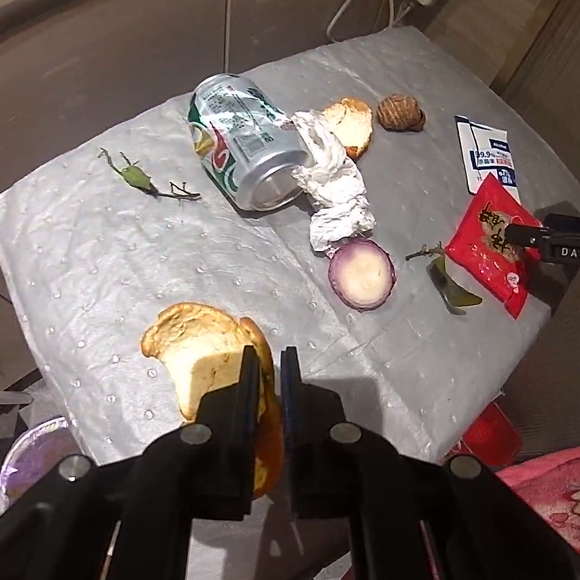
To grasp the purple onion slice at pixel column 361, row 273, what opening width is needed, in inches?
about 2.0 in
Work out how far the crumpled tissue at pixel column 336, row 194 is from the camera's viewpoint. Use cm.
about 27.0 cm
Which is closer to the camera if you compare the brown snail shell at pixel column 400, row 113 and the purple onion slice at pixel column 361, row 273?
the purple onion slice
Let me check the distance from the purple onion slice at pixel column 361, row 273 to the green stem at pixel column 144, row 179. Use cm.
about 18.2 cm
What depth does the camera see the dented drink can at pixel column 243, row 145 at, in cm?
about 25.9 cm
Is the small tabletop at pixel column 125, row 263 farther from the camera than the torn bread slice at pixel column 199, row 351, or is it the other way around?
the small tabletop
